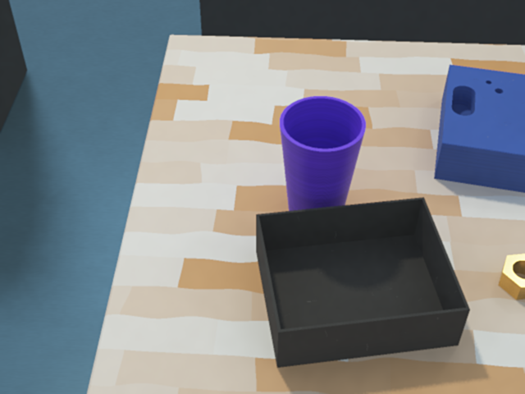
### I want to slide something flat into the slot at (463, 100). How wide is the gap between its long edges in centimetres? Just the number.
2

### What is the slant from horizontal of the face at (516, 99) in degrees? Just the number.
0

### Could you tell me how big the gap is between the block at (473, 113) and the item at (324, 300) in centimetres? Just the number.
7

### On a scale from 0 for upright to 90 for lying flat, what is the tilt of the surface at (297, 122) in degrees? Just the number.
6

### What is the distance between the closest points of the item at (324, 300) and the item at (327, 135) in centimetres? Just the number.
1

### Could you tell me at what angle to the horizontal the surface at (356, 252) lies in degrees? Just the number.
0

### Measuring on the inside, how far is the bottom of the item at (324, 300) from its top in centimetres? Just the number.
4

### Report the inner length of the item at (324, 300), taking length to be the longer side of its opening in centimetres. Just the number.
13

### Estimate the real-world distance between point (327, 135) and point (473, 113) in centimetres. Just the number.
15

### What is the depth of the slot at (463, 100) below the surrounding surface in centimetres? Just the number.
2

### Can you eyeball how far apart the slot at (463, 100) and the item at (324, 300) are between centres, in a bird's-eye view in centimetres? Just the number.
23

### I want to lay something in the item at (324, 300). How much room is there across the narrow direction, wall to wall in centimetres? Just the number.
11

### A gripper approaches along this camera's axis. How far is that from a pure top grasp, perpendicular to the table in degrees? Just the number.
45

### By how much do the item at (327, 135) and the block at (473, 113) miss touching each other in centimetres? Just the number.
9

